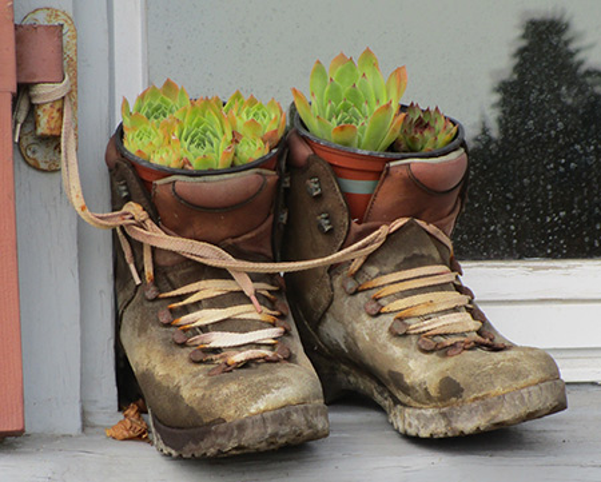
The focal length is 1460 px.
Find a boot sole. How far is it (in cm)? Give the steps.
Position in the image: (449, 414)
Edge pixels: (323, 387), (561, 409)
Apparent size = √((561 − 323)² + (409 − 387)²) = 239 px
Physical size ≈ 15.4 cm
Depth = focal length × physical size ÷ apparent size = 1460 × 15.4 ÷ 239 = 94.1 cm
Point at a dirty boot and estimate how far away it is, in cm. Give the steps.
Position in the image: (211, 319)
Edge pixels: (115, 140), (249, 450)
Apparent size = √((249 − 115)² + (450 − 140)²) = 338 px
Physical size ≈ 22.5 cm
Depth = focal length × physical size ÷ apparent size = 1460 × 22.5 ÷ 338 = 97.2 cm
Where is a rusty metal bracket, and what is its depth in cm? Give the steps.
Position in the image: (46, 72)
Edge pixels: (43, 170), (48, 8)
Apparent size = √((48 − 43)² + (170 − 8)²) = 162 px
Physical size ≈ 11.1 cm
Depth = focal length × physical size ÷ apparent size = 1460 × 11.1 ÷ 162 = 100.0 cm
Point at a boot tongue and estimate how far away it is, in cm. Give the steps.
Position in the image: (219, 208)
Edge pixels: (152, 200), (271, 214)
Apparent size = √((271 − 152)² + (214 − 200)²) = 120 px
Physical size ≈ 8.1 cm
Depth = focal length × physical size ÷ apparent size = 1460 × 8.1 ÷ 120 = 98.5 cm
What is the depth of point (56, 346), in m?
1.027
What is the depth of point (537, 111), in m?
1.260
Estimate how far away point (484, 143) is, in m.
1.258
